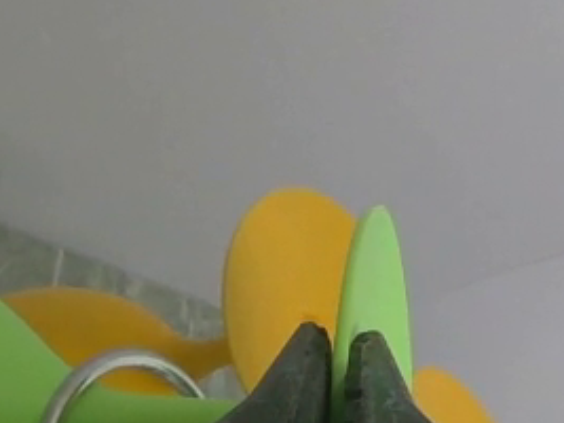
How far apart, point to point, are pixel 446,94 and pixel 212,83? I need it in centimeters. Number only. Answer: 15.7
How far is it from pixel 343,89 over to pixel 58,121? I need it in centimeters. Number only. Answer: 17.3
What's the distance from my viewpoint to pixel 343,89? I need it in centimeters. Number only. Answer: 57.2
